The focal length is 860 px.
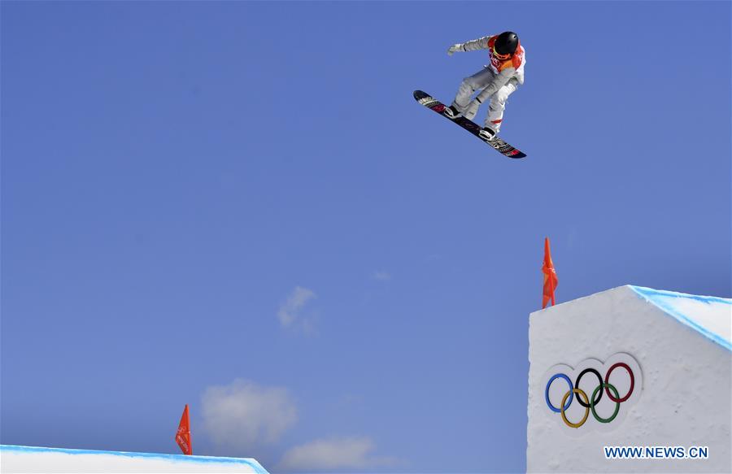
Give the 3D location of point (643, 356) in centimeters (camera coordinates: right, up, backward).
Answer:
(373, -161, -1154)

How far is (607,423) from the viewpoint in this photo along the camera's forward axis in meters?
11.8

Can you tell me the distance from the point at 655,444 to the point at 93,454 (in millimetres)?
8596

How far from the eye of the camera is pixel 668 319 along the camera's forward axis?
37.2ft

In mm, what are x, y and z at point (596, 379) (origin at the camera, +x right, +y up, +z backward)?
(3281, -2025, -12227)

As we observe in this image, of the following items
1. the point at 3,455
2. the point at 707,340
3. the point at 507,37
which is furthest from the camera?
the point at 507,37

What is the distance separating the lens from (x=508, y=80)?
16797 mm

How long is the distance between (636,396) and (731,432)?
1.50m

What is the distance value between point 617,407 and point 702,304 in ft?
6.46

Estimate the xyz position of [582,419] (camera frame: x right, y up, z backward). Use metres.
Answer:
(3.11, -2.62, -12.32)

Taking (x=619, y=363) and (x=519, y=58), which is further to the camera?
(x=519, y=58)

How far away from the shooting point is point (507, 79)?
1656cm

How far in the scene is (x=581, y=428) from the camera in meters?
12.3

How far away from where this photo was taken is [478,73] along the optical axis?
16.8 metres

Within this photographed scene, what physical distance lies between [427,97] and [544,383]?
283 inches

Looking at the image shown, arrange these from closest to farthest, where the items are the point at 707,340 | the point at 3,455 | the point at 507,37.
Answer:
the point at 707,340, the point at 3,455, the point at 507,37

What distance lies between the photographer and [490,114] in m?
17.4

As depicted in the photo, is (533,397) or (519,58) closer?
(533,397)

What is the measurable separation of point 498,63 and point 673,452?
8.32m

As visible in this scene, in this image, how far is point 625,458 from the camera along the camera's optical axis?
11445 mm

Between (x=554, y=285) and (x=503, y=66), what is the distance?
4.57m

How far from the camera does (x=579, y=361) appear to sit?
1265 cm
